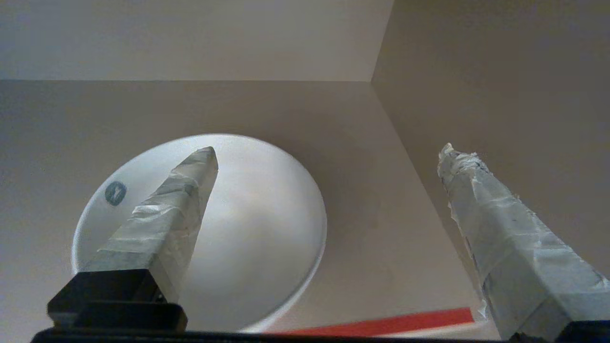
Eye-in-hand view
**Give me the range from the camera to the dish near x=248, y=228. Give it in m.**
Approx. 0.213 meters.

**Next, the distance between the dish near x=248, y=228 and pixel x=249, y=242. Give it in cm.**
Approx. 1.1 centimeters.

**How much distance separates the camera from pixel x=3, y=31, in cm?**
Approx. 28.4 centimeters.

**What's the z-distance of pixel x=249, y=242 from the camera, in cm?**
Approx. 20.5 centimeters.

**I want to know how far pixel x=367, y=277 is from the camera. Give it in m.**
Approx. 0.208 meters.

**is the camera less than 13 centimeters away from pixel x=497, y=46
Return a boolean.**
False

